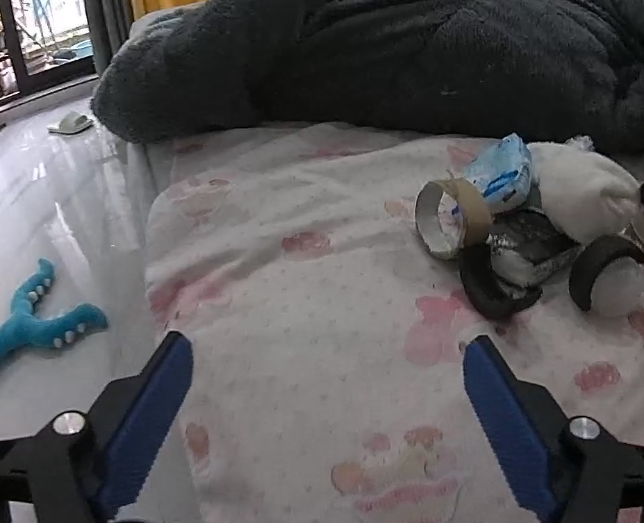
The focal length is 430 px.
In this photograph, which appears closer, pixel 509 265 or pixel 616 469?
pixel 616 469

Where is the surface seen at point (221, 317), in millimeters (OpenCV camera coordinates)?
(-54, 31, 228)

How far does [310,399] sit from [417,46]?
324mm

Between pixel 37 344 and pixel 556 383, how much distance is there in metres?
0.866

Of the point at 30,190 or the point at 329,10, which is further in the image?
the point at 30,190

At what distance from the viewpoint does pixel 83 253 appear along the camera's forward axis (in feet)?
3.019

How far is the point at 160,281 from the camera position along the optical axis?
0.863ft

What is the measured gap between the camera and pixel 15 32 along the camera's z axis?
1.495m

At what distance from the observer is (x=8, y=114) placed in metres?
1.610

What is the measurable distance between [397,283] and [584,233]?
4.47 inches

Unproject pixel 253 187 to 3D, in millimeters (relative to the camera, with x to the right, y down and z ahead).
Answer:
(-49, -52, 301)

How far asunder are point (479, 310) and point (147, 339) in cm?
68.2

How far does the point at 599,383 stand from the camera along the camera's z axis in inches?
6.73

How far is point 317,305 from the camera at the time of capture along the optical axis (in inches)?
8.84

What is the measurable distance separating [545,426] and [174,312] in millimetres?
216

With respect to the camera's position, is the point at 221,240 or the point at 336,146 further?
the point at 336,146

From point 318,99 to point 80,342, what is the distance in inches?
26.03

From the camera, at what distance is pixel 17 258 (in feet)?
2.993

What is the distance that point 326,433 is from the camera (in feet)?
0.572

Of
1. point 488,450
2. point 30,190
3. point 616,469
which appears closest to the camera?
point 616,469

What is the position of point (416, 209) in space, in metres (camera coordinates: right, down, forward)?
(0.059, -0.032, 0.260)

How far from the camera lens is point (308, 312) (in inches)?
8.73

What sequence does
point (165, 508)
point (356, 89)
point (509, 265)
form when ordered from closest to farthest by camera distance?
point (509, 265), point (356, 89), point (165, 508)
